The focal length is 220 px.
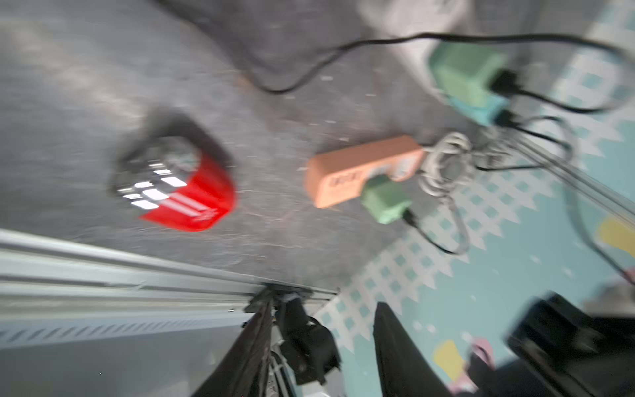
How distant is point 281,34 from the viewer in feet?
0.462

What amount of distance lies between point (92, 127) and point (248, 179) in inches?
4.16

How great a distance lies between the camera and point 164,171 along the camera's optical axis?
0.426ft

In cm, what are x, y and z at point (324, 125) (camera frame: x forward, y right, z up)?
(21.1, 0.4, 6.0)

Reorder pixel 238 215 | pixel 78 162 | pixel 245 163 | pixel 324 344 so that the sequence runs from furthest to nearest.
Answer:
pixel 324 344 > pixel 238 215 > pixel 245 163 > pixel 78 162

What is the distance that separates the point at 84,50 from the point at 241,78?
7.3 centimetres

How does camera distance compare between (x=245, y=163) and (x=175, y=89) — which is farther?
(x=245, y=163)

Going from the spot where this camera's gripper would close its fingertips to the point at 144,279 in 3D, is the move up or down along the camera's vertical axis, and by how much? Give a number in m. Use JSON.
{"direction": "down", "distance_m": 0.031}

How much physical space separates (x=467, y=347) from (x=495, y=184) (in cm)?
45.7

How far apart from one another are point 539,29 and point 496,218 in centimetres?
52.3

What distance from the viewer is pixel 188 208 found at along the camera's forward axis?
0.495 feet

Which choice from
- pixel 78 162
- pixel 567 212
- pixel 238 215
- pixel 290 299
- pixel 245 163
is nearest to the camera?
pixel 78 162

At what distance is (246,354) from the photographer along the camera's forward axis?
0.067 meters

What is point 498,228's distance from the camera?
657 millimetres

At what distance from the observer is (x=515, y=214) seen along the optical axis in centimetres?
65.7

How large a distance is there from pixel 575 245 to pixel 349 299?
62.6cm

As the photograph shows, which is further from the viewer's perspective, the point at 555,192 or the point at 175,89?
the point at 555,192

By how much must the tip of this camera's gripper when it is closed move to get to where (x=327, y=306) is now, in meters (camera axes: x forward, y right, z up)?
(0.644, 0.025, -0.306)

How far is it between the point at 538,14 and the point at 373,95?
25.2 centimetres

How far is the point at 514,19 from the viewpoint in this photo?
0.255 meters

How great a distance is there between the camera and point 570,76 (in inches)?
19.89

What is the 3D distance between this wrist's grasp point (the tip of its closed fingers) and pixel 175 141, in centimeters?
12.7

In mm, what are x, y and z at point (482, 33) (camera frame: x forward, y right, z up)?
(241, 176, 162)

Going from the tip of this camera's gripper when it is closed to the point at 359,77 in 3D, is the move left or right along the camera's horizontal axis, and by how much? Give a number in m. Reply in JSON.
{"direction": "right", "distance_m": 0.035}

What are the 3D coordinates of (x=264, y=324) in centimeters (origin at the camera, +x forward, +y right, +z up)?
(8.5, -2.1, -4.7)

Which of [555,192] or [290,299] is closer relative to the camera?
[290,299]

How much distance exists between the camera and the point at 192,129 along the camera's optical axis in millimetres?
151
